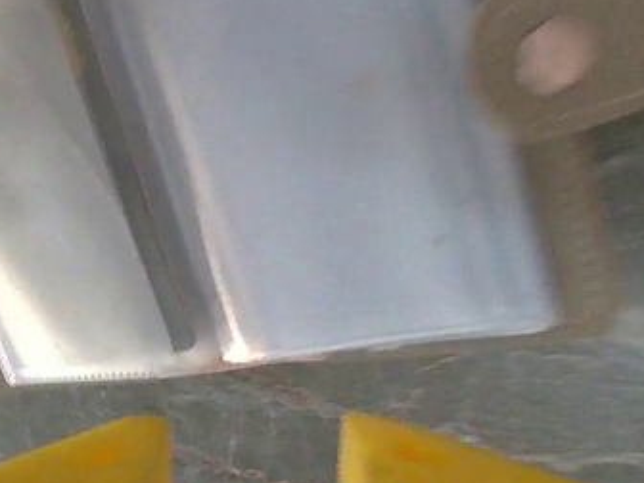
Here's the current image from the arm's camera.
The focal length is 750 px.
what is distance of point (321, 280) to the camera
Report lengths in cm. Digits only.

15.1

Report the point-to-point distance between point (606, 409) and point (96, 186). Report lengths in cm. Digits only.

11.3

Please tell me the depth of point (188, 380) as seen from the camera. Report lengths in cm. Digits only.

18.4

